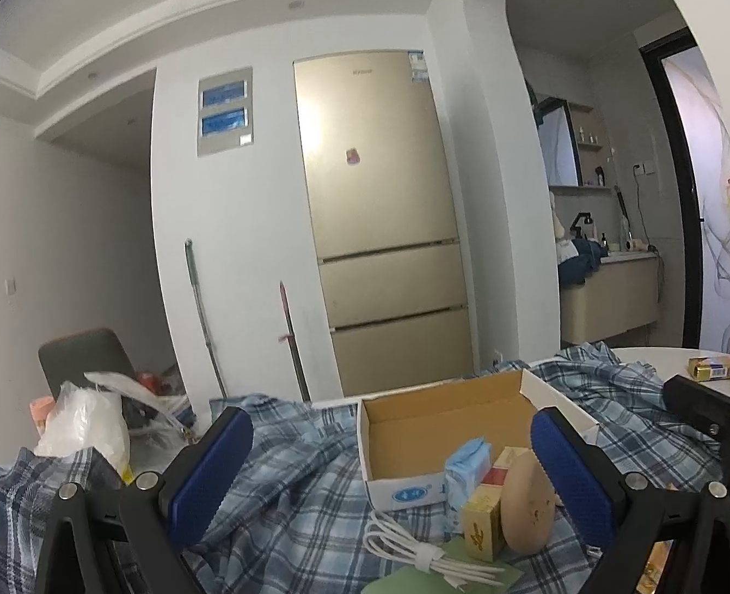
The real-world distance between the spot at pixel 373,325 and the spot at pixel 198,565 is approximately 105 centimetres.
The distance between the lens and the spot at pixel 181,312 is 163 centimetres.
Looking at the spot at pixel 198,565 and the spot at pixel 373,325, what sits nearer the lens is the spot at pixel 198,565.
